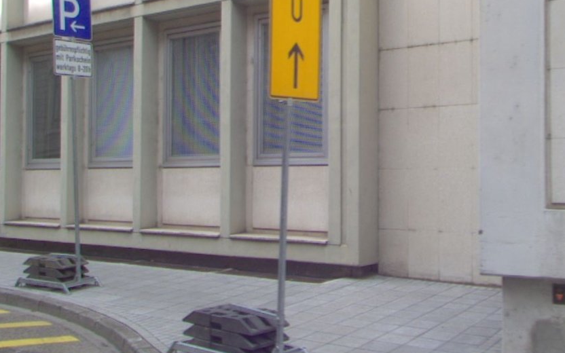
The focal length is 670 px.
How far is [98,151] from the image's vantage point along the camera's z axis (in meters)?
12.6

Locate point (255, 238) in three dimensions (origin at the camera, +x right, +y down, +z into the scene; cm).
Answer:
(-38, 88, 984)

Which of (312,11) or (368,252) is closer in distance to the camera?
(312,11)

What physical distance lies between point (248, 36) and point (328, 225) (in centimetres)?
313

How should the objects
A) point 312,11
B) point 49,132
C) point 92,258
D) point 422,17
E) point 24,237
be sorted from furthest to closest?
point 49,132 > point 24,237 > point 92,258 > point 422,17 > point 312,11

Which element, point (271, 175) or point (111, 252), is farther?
point (111, 252)

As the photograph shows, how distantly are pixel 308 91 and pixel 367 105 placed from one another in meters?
3.92

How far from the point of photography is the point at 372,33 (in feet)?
29.7

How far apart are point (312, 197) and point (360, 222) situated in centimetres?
96

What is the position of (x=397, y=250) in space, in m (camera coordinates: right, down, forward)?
(1.58, 0.98, 9.04)

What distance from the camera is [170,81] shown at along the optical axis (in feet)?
37.4

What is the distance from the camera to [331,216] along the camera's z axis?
357 inches

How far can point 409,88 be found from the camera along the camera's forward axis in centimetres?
897

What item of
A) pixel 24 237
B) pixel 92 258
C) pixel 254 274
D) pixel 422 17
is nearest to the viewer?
pixel 422 17

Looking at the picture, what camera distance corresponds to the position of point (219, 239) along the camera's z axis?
1027 cm

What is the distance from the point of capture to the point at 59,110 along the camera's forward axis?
571 inches

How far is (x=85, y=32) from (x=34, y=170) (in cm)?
554

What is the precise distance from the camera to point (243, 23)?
10.3 m

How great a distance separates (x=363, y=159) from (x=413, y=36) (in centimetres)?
173

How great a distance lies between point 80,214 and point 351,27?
21.4 feet

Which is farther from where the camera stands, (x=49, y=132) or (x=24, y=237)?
(x=49, y=132)

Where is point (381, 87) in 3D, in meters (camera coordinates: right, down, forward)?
(1.39, -1.20, 9.21)

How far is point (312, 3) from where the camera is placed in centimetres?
516
